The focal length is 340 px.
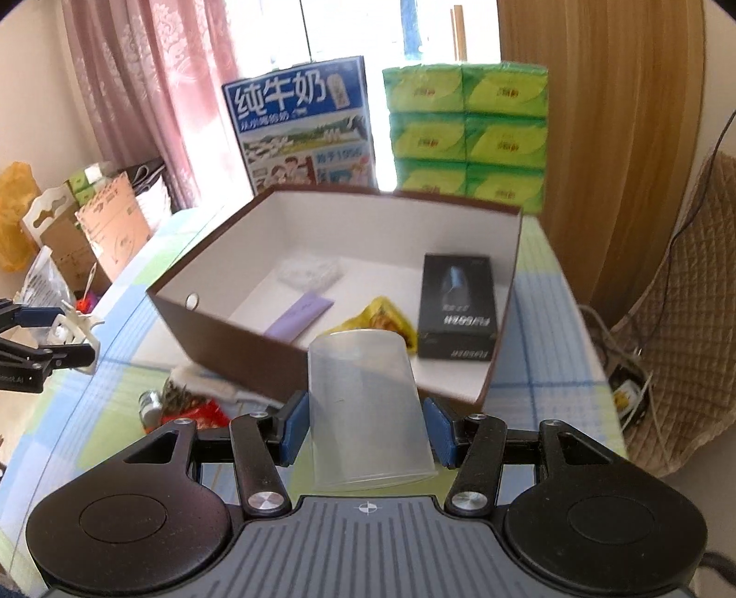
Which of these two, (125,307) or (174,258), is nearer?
(125,307)

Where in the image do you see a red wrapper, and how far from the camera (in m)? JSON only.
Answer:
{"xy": [208, 410], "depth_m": 0.324}

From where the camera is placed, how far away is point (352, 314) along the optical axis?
0.42 m

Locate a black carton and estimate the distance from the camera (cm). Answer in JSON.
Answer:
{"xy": [457, 308], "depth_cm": 34.2}

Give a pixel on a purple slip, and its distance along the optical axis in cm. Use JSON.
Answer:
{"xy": [301, 317], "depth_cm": 40.8}

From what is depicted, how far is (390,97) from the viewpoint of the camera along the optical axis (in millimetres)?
505

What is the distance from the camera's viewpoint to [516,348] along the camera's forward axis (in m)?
0.35

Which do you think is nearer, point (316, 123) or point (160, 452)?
point (160, 452)

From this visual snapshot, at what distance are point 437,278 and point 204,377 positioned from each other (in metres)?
0.29

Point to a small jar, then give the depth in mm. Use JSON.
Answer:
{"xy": [150, 405], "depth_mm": 319}

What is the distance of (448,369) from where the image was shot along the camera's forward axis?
0.34 m

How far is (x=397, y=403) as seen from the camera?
0.12 metres

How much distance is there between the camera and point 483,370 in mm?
336

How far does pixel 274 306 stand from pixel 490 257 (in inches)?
11.18

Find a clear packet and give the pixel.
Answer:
[310,273]

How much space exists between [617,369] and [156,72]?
2031 millimetres

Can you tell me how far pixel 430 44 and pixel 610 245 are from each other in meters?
1.56

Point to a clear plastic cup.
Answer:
(368,410)

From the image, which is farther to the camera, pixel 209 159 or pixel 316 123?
pixel 209 159

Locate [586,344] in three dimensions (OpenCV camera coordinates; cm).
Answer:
(25.1, 4.9, 33.8)

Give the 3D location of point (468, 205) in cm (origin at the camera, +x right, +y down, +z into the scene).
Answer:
(11.2, -10.6, 37.0)

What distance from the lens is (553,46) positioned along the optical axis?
43.1 cm

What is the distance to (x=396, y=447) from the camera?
0.11m
